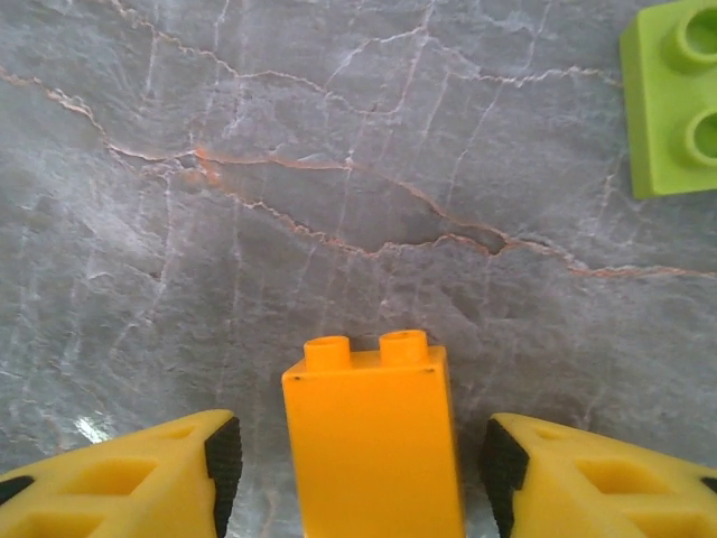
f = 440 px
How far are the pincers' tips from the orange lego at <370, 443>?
The gap between the jaw tips and the orange lego at <370, 443> is about 1.1 centimetres.
